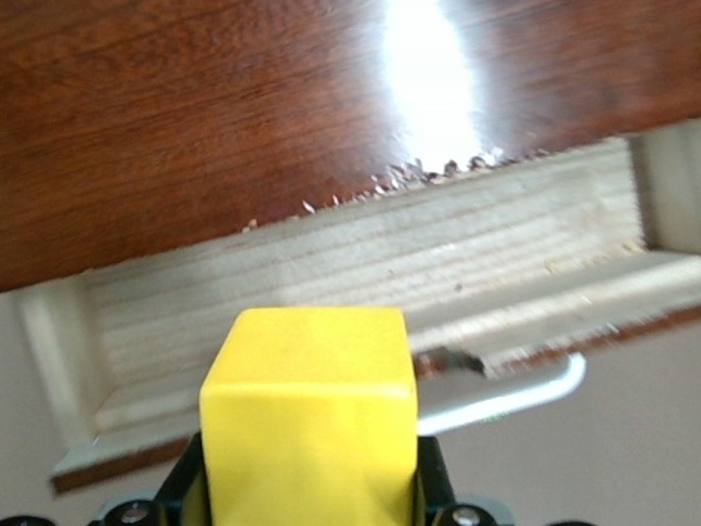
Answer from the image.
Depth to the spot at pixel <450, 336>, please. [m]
0.269 m
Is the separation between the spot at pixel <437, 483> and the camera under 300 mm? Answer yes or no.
Yes
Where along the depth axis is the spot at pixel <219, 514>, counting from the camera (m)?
0.139 m
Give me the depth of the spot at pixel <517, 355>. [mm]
246 mm
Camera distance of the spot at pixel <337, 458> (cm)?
13.6 cm
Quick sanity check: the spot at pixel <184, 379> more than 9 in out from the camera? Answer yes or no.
Yes
